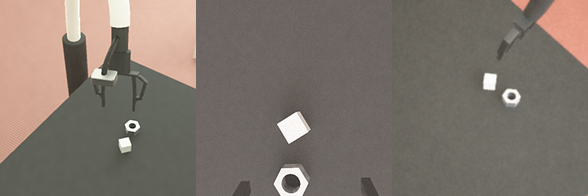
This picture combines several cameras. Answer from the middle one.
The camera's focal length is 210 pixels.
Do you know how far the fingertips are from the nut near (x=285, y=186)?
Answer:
14.0 cm.
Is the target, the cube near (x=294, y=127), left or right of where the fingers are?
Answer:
Left.
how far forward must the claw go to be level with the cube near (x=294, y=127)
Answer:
11.2 cm.
